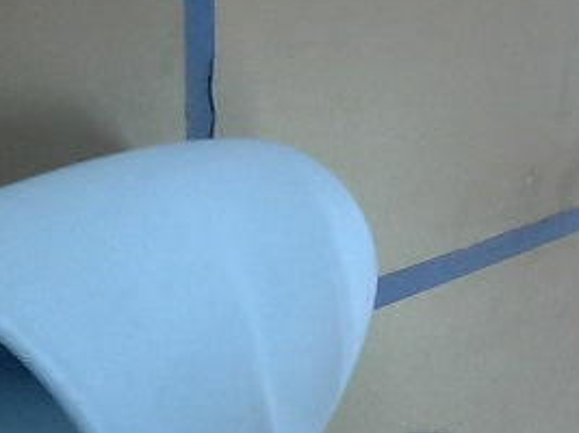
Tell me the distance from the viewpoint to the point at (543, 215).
38.7 centimetres.

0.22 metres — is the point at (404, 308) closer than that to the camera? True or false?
False.

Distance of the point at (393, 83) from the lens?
30.0 centimetres.

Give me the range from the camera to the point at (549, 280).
39.8 centimetres.

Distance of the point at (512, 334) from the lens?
38.2 centimetres.

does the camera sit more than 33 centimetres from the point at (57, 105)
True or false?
False.

